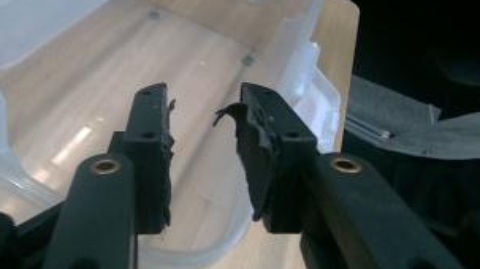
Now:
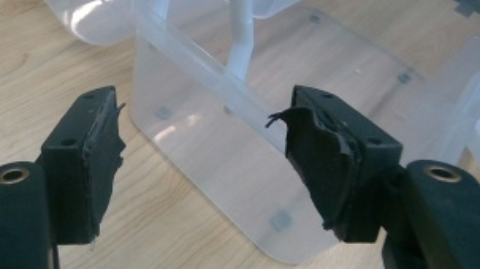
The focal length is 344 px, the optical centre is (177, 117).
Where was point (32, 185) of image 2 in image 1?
on the gripper
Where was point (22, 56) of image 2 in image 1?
out of view
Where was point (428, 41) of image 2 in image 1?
[266, 17]
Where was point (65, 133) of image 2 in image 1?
on the gripper
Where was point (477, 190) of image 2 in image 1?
on the gripper
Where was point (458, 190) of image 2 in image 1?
on the gripper
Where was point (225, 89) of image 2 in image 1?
out of view
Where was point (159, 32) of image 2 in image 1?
out of view
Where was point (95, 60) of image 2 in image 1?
out of view
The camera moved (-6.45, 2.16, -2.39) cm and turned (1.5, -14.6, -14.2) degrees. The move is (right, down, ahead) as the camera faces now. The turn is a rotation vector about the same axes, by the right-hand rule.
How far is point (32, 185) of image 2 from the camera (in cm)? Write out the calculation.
Same point in image 1: it moves with the camera, so can't triangulate
Estimated depth ≈ 6.9 cm
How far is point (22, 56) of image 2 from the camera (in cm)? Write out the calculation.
Same point in image 1: out of view, so can't triangulate
Estimated depth ≈ 29.0 cm
